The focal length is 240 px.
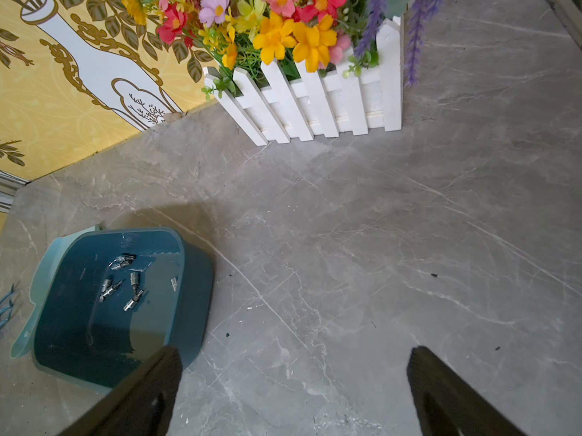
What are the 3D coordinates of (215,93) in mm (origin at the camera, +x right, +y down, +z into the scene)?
(-84, -129, 273)

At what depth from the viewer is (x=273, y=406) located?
247mm

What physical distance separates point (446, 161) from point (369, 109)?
98 mm

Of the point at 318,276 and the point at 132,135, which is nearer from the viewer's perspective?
the point at 318,276

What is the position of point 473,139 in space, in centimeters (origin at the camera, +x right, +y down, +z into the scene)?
(19.1, -7.7, 25.9)

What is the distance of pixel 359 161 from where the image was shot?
303mm

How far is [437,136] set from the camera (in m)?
0.275

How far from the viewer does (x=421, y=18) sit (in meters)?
0.139

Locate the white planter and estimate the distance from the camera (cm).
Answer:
(329, 109), 28.4 cm

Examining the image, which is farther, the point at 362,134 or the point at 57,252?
the point at 57,252

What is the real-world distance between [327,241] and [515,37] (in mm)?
302

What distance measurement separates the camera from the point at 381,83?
0.244 meters

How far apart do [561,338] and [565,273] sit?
0.156 ft

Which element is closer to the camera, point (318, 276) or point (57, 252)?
point (318, 276)

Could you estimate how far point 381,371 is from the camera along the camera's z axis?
223 mm

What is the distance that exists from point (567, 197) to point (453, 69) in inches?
6.91

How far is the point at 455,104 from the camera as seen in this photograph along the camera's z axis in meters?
0.280

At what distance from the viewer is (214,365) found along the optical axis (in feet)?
0.934
